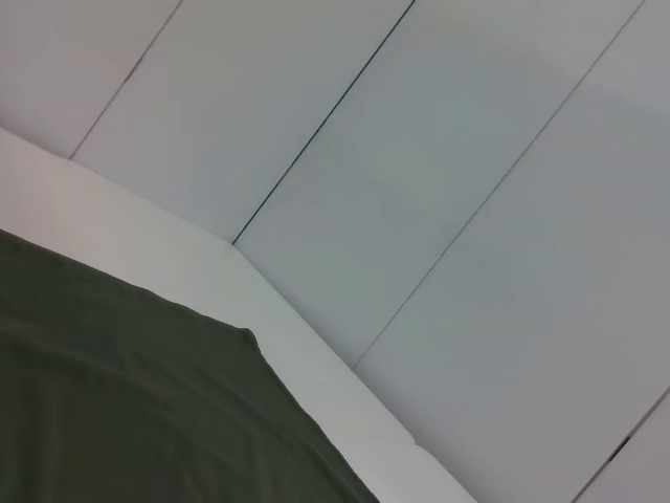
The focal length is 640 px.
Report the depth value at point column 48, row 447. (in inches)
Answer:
~14.6 inches.
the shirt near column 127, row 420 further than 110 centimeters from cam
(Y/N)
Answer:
N.
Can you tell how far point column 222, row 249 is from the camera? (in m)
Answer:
~1.189 meters.
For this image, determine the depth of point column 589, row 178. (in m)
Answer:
~0.961 meters.
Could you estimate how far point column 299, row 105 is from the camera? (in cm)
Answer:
~120.1 centimeters.
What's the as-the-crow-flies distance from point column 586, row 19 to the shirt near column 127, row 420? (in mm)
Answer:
~927 millimeters.
